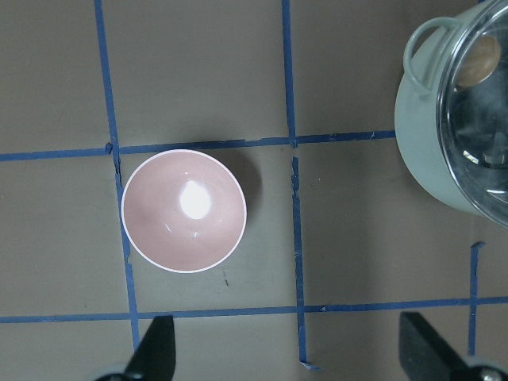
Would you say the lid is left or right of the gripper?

right

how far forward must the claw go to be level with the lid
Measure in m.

0.278

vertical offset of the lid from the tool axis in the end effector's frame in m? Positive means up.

+0.141

